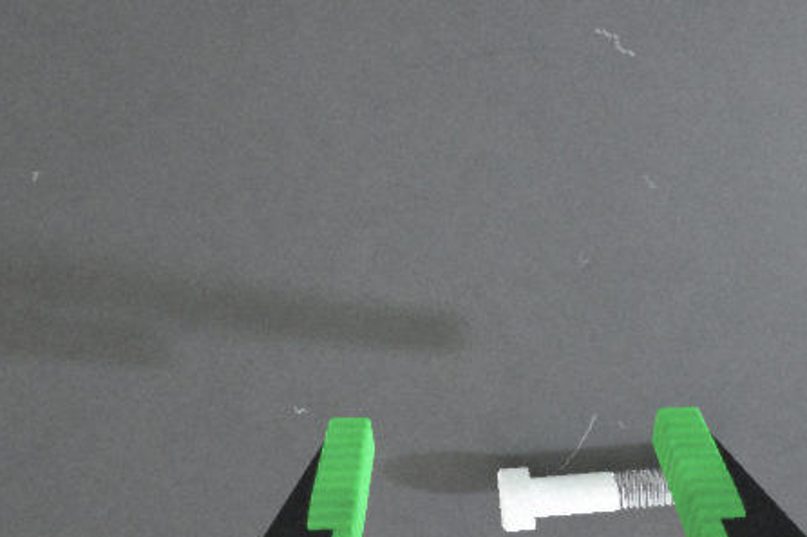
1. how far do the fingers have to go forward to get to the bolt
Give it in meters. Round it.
0.01
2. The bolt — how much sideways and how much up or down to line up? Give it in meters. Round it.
right 0.01, then down 0.03
